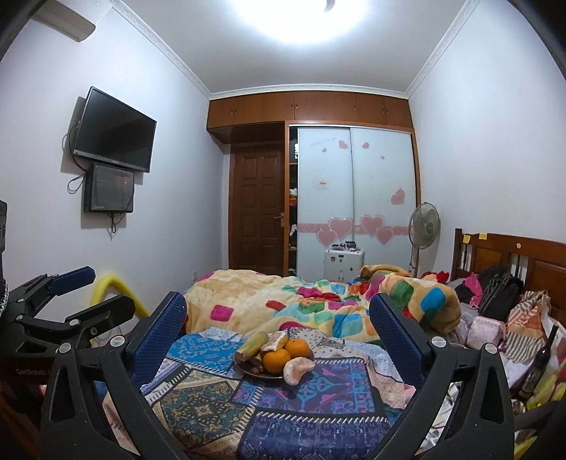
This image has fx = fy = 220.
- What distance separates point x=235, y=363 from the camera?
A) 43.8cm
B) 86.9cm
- A
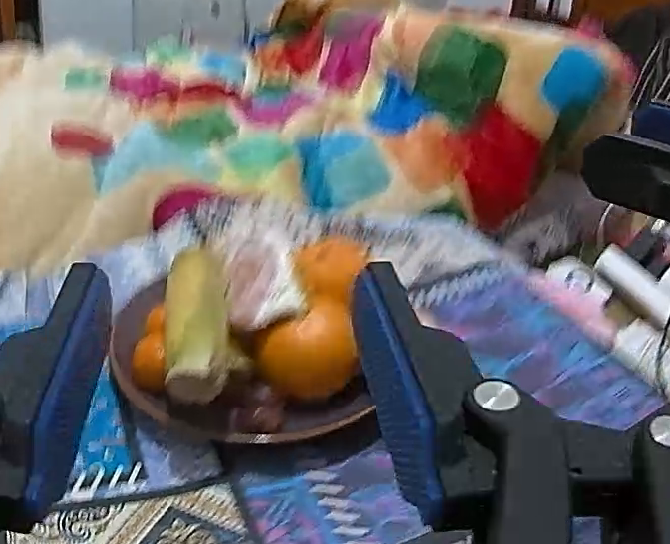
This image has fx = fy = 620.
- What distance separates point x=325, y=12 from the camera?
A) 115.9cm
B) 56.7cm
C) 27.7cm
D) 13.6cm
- A
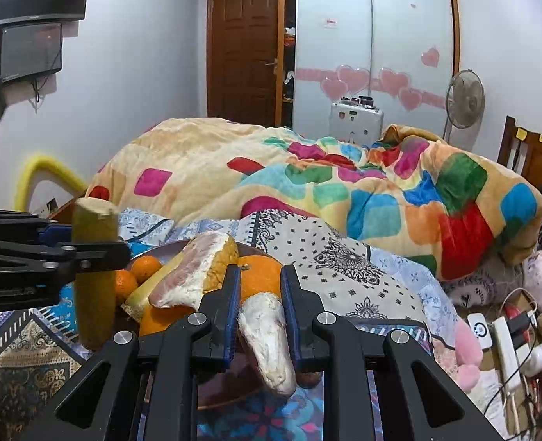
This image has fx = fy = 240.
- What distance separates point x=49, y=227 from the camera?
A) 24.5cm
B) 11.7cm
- B
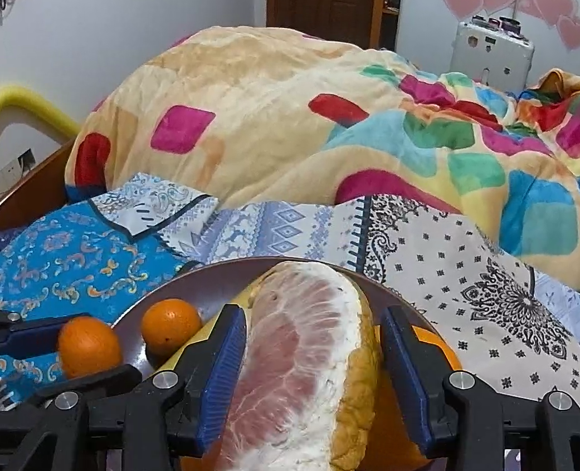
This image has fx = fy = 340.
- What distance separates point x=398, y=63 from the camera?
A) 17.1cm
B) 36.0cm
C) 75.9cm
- C
